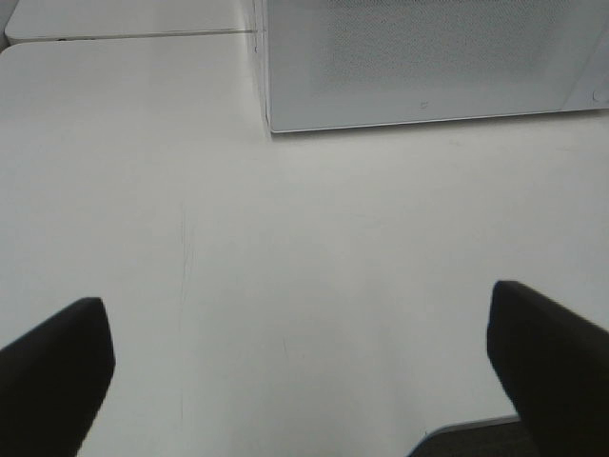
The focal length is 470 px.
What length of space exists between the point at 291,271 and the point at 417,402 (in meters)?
0.150

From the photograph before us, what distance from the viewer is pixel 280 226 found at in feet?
1.525

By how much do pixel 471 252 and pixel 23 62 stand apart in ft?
2.012

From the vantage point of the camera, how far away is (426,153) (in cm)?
53.9

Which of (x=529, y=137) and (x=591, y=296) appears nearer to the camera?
(x=591, y=296)

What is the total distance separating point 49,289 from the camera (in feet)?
1.350

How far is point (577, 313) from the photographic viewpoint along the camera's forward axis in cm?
41.2

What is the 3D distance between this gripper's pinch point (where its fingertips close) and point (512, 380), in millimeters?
51

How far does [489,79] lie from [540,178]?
122 mm

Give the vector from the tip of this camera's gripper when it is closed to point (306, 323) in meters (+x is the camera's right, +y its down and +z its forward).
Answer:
(0.004, 0.066, 0.277)

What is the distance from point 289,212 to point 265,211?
2.4 cm

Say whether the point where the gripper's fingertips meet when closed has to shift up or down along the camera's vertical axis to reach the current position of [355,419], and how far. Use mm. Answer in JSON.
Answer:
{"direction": "down", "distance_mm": 125}

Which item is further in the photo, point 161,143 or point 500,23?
point 161,143

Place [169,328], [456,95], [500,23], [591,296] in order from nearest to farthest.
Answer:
[169,328], [591,296], [500,23], [456,95]

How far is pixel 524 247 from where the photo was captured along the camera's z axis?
45.6 centimetres

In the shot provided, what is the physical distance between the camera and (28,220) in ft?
1.511

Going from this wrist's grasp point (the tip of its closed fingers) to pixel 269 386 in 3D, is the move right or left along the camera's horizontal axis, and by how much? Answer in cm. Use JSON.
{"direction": "left", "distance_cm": 2.5}

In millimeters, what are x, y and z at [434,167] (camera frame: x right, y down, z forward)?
(147, -45, 525)

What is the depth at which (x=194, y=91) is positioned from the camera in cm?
60.3

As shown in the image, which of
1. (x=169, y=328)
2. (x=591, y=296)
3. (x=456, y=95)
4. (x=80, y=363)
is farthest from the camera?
(x=456, y=95)

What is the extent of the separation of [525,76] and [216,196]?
363mm

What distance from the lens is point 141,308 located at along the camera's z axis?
402 millimetres

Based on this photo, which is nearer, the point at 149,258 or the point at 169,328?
the point at 169,328

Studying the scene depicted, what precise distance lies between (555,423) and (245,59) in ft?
2.052

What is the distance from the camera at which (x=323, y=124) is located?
0.530 meters

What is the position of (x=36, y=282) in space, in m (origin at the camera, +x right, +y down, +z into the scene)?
(-0.233, 0.065, 0.416)

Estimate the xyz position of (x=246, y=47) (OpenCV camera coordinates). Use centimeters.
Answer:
(-8.0, -23.0, 67.4)
